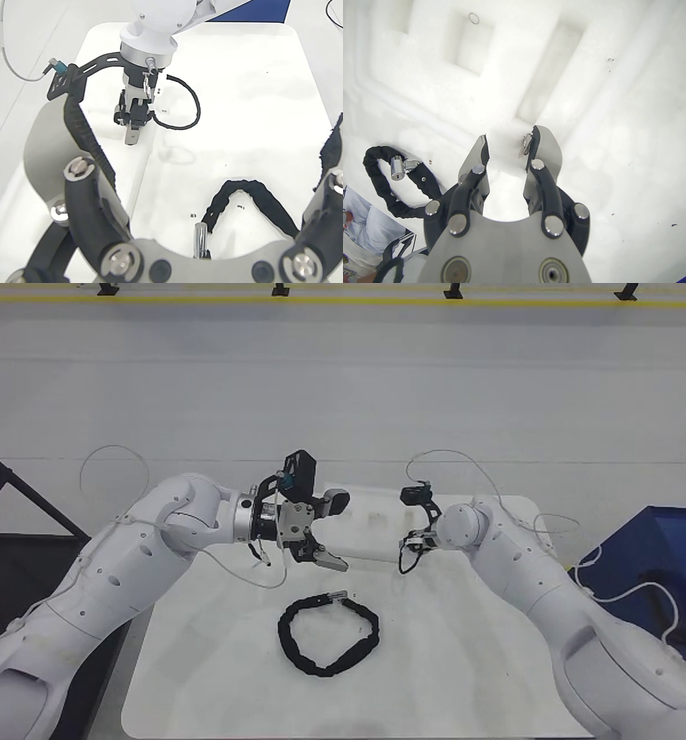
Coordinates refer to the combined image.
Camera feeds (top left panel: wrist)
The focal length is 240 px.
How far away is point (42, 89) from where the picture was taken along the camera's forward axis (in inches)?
57.43

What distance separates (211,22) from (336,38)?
1322 millimetres

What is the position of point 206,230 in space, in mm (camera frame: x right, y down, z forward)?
(55, 136, 392)

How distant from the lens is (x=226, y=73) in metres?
0.563

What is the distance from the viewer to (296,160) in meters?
0.442

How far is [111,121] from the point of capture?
49.6cm

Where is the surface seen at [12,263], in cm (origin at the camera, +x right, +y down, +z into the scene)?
(-22.1, 17.0, 39.0)

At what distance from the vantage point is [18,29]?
1.737 m

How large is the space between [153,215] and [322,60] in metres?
1.478

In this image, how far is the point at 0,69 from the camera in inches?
61.75

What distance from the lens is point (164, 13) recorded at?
0.865ft

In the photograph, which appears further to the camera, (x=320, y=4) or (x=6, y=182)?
(x=320, y=4)

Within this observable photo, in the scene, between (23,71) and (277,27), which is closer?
(277,27)

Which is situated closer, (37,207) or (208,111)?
(37,207)

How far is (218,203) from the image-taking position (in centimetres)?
40.7

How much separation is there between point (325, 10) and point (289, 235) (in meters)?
1.926

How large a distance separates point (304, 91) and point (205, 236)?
382 millimetres
